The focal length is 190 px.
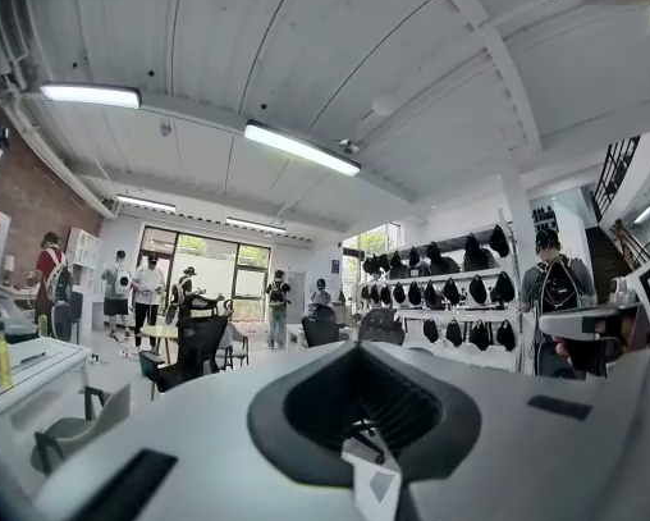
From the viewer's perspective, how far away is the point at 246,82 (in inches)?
48.83

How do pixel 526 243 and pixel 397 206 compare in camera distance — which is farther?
pixel 397 206

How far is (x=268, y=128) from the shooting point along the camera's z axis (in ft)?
4.605

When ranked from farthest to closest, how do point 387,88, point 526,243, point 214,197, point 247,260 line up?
point 247,260, point 214,197, point 526,243, point 387,88

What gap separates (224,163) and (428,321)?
10.503 feet

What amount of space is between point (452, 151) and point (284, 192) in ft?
8.416

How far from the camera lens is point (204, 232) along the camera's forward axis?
4.107m

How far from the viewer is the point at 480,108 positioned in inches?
44.33

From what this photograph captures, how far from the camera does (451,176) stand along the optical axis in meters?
2.194

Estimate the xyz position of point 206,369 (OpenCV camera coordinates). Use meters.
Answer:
(-0.979, 0.884, 1.381)

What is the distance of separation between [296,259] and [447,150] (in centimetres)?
390.1

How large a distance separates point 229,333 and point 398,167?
2.945 meters

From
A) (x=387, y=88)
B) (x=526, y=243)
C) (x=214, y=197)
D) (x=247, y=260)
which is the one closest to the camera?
(x=387, y=88)

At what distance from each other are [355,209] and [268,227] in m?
1.788

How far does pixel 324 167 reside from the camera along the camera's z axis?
2.394m

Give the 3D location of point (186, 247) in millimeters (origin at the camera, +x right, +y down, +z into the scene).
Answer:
(-3136, -249, 3965)

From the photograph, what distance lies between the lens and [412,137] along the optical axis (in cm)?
170.9

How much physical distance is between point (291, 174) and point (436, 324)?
105.85 inches

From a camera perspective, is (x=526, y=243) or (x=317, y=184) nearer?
(x=526, y=243)

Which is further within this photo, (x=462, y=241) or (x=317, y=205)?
(x=317, y=205)

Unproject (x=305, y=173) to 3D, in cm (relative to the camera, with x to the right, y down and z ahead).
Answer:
(-29.9, -121.6, 256.7)

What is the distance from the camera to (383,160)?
2155mm

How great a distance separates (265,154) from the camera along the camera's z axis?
2204 mm
